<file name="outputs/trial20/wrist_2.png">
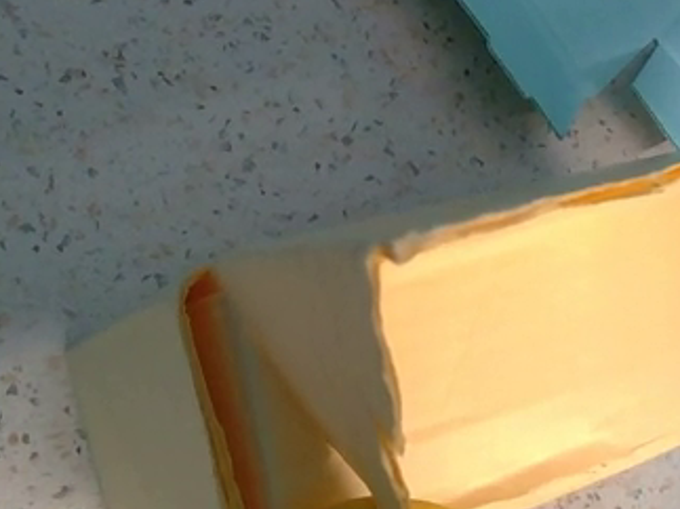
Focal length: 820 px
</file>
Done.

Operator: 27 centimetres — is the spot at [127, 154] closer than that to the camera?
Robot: Yes.
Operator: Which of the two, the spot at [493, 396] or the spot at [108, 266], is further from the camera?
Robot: The spot at [108, 266].
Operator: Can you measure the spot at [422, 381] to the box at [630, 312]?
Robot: Roughly 4.0 centimetres.
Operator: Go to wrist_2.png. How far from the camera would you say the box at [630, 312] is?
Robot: It's roughly 13.0 centimetres from the lens.
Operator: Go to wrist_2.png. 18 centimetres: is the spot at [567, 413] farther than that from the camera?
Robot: No.
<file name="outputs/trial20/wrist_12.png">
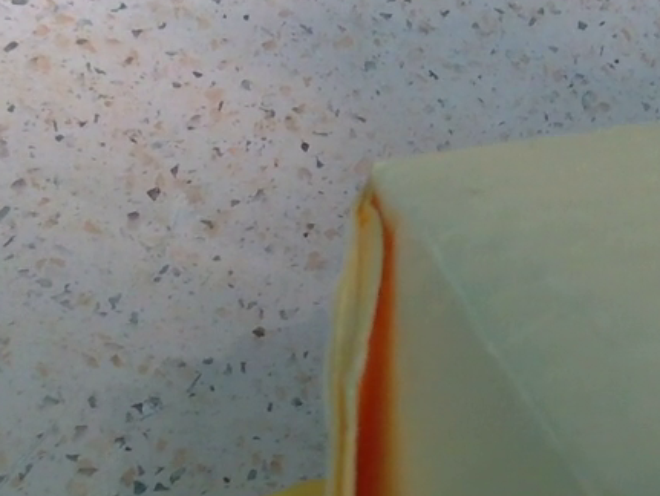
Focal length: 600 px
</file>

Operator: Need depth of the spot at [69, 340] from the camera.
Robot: Its depth is about 12.2 centimetres.
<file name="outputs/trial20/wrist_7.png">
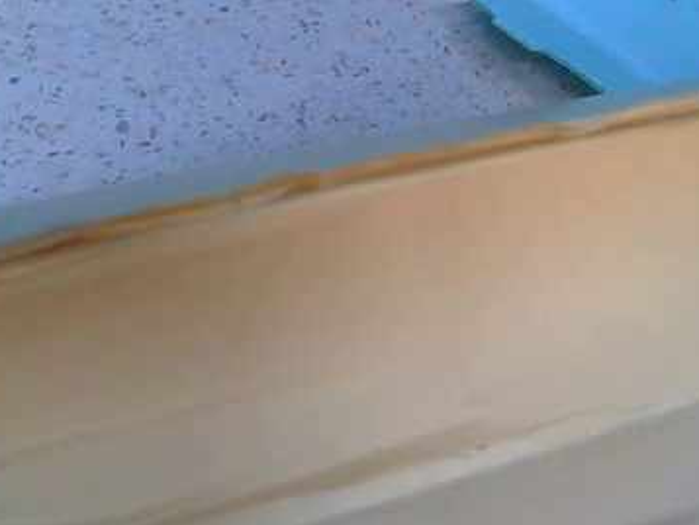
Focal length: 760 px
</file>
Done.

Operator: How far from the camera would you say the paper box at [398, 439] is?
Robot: Somewhere near 7.2 centimetres.
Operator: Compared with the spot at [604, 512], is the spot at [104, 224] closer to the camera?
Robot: Yes.
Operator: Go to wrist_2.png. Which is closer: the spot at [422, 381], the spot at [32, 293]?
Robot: the spot at [422, 381]
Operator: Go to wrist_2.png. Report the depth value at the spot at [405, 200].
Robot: About 22.4 centimetres from the camera.
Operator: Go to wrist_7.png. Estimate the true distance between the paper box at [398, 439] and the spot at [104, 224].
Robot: Approximately 3.5 centimetres.
